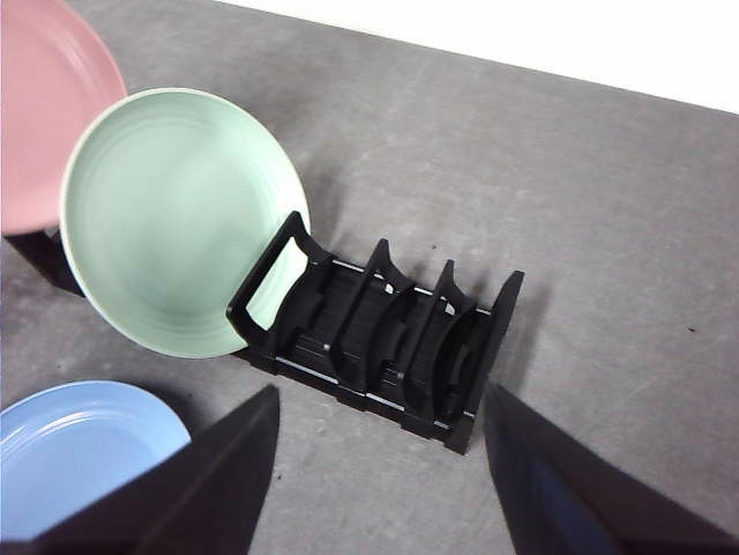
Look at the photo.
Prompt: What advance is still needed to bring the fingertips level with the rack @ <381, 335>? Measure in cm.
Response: 26.9 cm along the approach axis.

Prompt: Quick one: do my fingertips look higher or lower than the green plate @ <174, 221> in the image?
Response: The fingertips are lower in the image.

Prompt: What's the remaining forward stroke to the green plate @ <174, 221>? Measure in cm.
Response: Something like 28.8 cm.

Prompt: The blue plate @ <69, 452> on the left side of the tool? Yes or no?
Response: yes

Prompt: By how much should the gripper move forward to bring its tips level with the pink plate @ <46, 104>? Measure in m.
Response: It's 0.328 m.

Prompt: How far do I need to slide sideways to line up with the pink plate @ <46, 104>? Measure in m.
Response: From here, 0.262 m to the left.

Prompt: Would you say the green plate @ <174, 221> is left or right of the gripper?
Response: Left, that's it.

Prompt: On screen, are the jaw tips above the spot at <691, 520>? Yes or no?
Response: Yes.

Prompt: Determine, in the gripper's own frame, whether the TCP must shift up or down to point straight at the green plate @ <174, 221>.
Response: Shift down.

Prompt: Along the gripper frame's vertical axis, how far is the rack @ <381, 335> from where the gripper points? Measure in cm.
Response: Shift 12.5 cm down.

